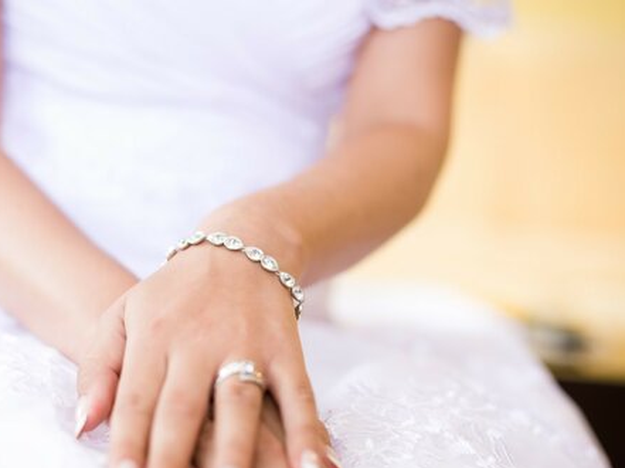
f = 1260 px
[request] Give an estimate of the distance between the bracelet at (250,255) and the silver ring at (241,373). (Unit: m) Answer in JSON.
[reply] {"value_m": 0.073}
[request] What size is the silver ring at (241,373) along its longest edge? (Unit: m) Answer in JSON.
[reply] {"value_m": 0.020}
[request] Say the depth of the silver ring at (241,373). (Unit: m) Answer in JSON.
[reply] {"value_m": 0.531}
